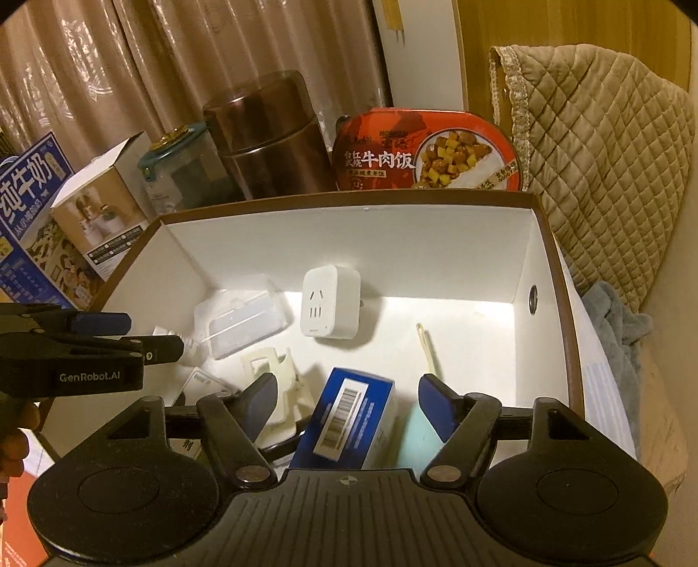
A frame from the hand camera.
The spot at (553, 255) and the blue carton at (349, 419) are 14.7cm apart.
The spot at (286, 336) and the spot at (237, 229) are 10.8cm apart.
The spot at (210, 237) and the spot at (401, 59) are 71.3cm apart.
